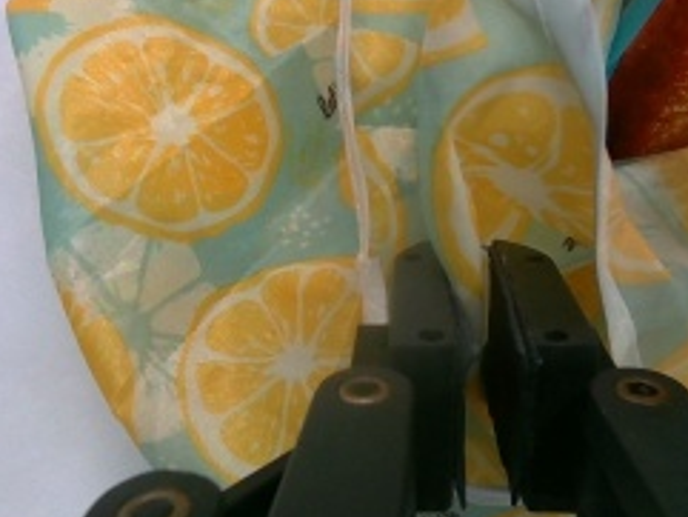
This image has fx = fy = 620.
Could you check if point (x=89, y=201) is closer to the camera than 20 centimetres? Yes.
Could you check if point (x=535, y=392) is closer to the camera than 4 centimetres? No.
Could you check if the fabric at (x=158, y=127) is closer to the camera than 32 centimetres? Yes.
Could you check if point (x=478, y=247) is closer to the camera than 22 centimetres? Yes.
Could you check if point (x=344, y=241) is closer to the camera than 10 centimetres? No.
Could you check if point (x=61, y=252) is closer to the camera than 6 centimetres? No.
